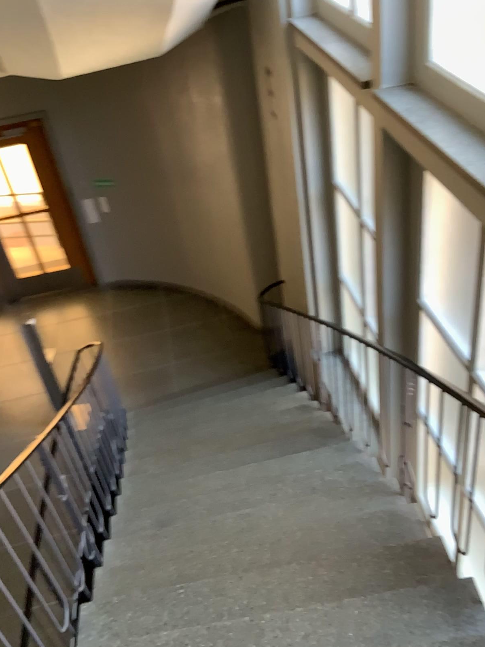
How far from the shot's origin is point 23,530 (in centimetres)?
244

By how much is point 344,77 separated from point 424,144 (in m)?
1.02

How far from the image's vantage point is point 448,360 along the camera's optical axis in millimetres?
3246

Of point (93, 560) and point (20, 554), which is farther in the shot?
point (93, 560)

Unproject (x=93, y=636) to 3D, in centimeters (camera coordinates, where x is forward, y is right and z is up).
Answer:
(261, -60, -127)

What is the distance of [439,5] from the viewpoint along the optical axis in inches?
105

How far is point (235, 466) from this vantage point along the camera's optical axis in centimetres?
431

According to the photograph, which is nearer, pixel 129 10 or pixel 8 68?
pixel 129 10

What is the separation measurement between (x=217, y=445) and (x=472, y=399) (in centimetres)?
226

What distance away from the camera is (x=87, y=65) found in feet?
15.1

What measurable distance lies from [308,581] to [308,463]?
4.75 feet

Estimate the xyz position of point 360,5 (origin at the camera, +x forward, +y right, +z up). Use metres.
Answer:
(3.04, 0.55, 1.48)

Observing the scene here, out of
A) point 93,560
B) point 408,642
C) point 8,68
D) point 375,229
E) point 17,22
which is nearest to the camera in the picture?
point 408,642

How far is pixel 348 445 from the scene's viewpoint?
4.32 metres

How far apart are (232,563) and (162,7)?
317 centimetres

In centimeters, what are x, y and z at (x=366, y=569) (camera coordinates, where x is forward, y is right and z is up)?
(275, 53, -105)

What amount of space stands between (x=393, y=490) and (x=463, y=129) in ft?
6.34

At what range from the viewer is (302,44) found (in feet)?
13.2

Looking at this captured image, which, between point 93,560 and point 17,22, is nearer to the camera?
point 93,560

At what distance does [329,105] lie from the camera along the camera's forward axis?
4.21m

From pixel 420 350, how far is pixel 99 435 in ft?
7.05

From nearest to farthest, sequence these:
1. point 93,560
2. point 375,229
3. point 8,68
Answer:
1. point 93,560
2. point 375,229
3. point 8,68

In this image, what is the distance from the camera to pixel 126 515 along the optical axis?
384 cm
